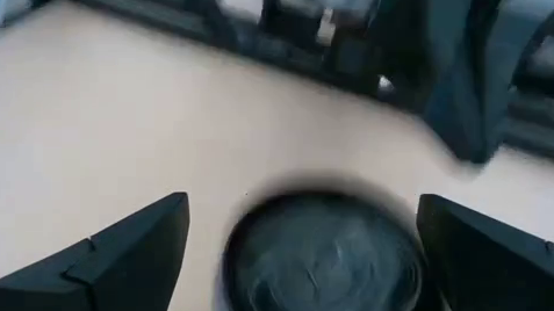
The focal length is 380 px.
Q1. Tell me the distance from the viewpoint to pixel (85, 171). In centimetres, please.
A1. Approximately 28.8 centimetres

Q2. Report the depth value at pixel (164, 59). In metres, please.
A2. Approximately 0.402 metres

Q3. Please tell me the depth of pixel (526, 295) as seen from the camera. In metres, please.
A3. Approximately 0.069 metres

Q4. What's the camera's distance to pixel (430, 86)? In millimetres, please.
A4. Approximately 171 millimetres

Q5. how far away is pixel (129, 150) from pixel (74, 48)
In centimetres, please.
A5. Approximately 17.0 centimetres

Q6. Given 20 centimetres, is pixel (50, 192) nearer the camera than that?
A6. No

